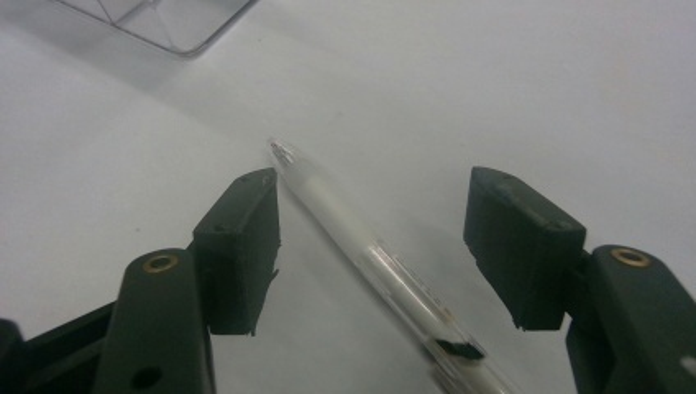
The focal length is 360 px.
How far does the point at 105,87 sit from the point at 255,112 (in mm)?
64

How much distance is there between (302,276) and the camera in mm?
114

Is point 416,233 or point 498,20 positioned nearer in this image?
point 416,233

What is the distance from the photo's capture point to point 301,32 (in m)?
0.166

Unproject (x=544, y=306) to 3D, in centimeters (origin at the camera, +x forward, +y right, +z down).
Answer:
(7.5, 4.2, 2.3)

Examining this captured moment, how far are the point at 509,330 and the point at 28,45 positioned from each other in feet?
0.737

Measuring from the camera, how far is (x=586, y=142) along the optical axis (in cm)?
14.3

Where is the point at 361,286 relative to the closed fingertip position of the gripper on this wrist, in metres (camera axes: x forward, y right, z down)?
(0.001, -0.004, 0.022)

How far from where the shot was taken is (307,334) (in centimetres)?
10.6

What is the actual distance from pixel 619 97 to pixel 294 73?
0.142m

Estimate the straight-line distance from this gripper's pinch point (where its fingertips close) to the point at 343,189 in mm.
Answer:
22

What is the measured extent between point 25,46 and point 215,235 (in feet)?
0.542

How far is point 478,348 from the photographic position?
102mm

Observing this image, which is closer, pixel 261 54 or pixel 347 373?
pixel 347 373

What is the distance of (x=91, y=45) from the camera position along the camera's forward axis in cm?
15.8

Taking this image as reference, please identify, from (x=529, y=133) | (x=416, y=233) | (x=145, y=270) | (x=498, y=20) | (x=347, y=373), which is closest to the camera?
(x=145, y=270)

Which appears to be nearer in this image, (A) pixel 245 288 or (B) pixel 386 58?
(A) pixel 245 288

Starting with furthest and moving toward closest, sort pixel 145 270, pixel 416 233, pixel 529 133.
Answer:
pixel 529 133, pixel 416 233, pixel 145 270

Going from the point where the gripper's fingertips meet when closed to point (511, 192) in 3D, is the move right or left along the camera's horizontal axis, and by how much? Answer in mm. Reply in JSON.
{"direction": "right", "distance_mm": 29}

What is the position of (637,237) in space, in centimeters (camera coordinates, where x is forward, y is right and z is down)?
(12.4, 10.2, 1.4)

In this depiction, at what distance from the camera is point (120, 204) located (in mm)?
123

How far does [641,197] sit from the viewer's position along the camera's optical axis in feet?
0.432

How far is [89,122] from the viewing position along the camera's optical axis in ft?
0.457

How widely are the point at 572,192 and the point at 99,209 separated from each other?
16.9 centimetres

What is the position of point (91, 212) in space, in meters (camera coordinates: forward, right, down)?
(0.122, -0.088, 0.005)

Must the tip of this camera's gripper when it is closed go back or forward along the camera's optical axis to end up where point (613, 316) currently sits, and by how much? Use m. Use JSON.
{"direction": "back", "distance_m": 0.055}
